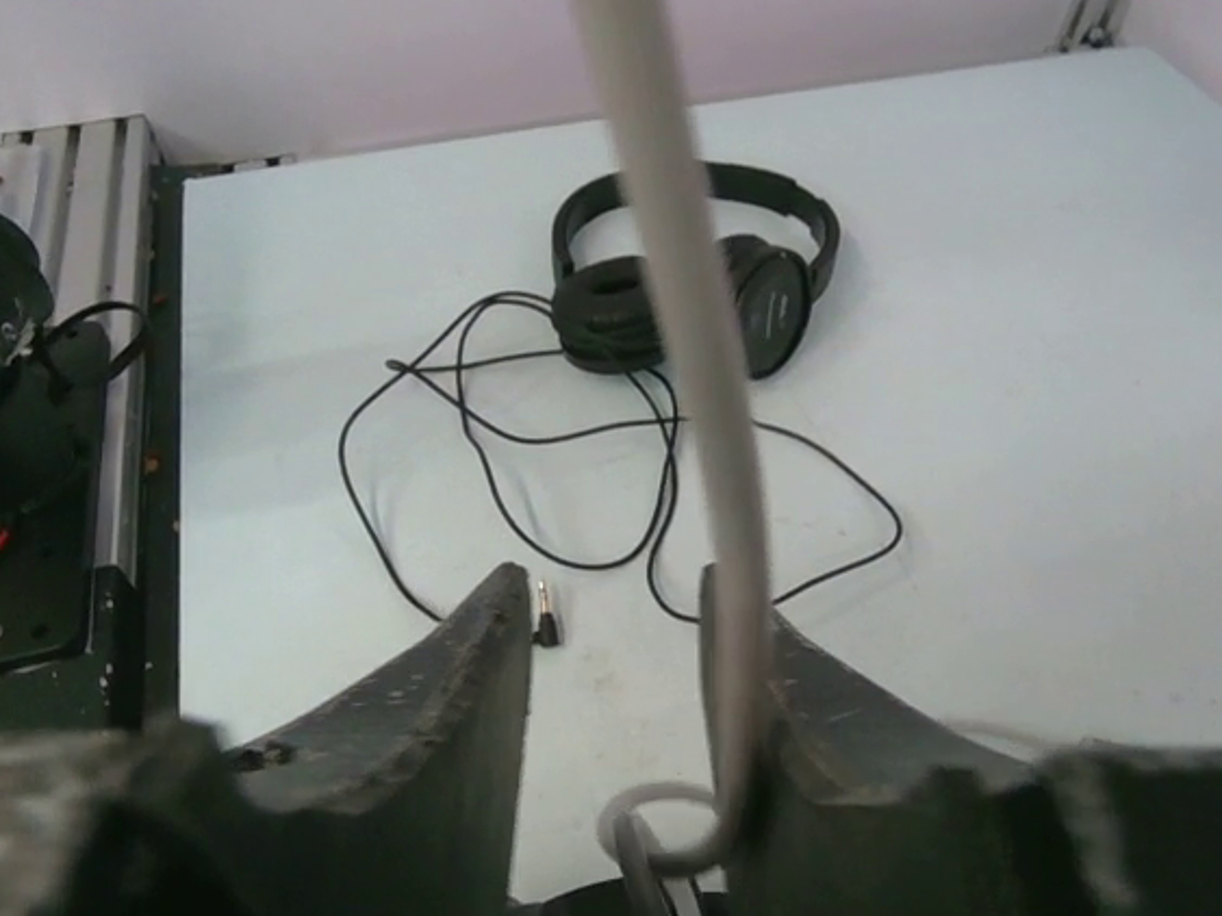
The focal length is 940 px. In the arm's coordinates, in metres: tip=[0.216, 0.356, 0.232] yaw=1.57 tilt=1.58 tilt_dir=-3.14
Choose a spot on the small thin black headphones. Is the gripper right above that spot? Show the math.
Small thin black headphones: pixel (604, 320)
Spot straight below the gripper: (608, 893)
Gap right in the picture ≈ -0.004 m
Gap up in the picture ≈ 0.263 m
Picture right, in the arm's axes = (cos(yaw), sin(yaw)) = (cos(1.57), sin(1.57)) = (0.001, 1.000)
Picture up, in the arm's axes = (-sin(yaw), cos(yaw)) = (-1.000, 0.001)
Move = gap right × picture right + gap up × picture up = -0.004 × (0.001, 1.000) + 0.263 × (-1.000, 0.001) = (-0.263, -0.004) m
Target = tip + move = (0.216, 0.356) + (-0.263, -0.004) = (-0.047, 0.352) m
Length of the move = √((-0.263)² + (-0.004)²) = 0.263 m
Lined up (within 0.02 m)? 0.263 ≥ 0.02, so no
